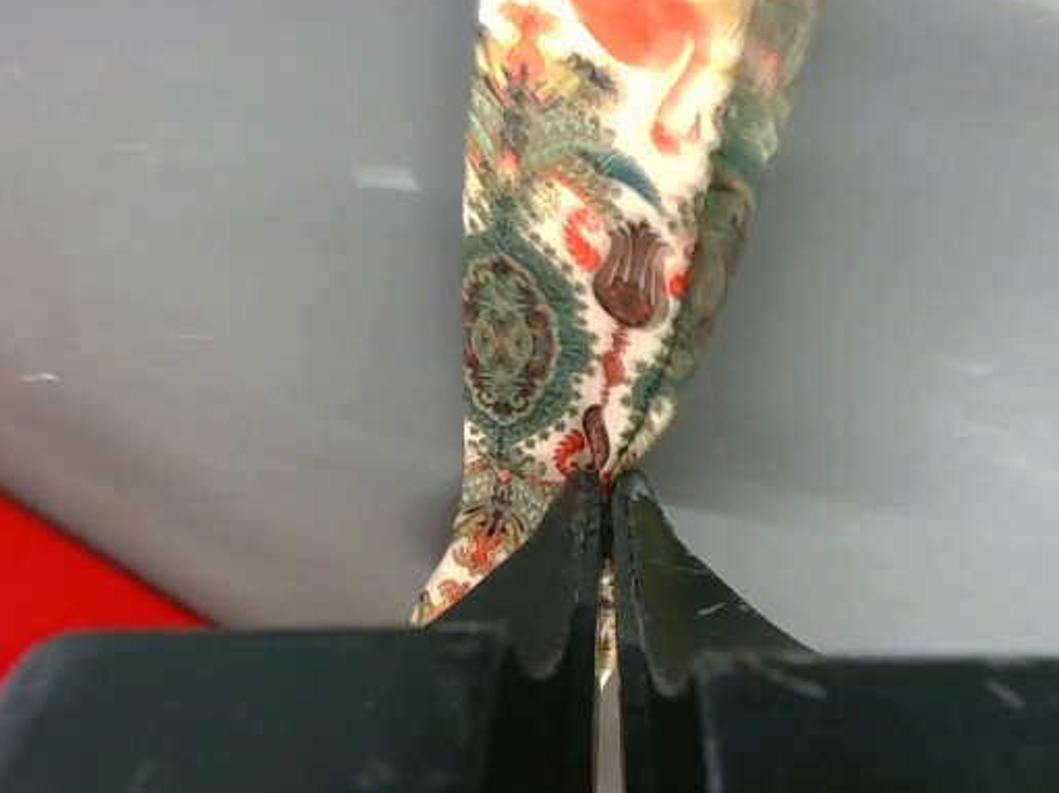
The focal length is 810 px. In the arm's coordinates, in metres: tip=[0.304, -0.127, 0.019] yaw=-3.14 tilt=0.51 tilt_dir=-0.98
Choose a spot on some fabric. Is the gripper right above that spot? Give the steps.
Fabric: pixel (647, 15)
Going straight down, the gripper lands at: (617, 480)
Gap right in the picture ≈ 0.010 m
Gap up in the picture ≈ 0.080 m
Picture right, in the arm's axes = (cos(yaw), sin(yaw)) = (cos(-3.14), sin(-3.14)) = (-1.000, -0.002)
Picture up, in the arm's axes = (-sin(yaw), cos(yaw)) = (0.002, -1.000)
Move = gap right × picture right + gap up × picture up = 0.010 × (-1.000, -0.002) + 0.080 × (0.002, -1.000) = (-0.010, -0.080) m
Goal = tip + move = (0.304, -0.127) + (-0.010, -0.080) = (0.294, -0.207) m
Distance to move = √((-0.010)² + (-0.080)²) = 0.081 m
Lined up (within 0.02 m)? 0.081 ≥ 0.02, so no
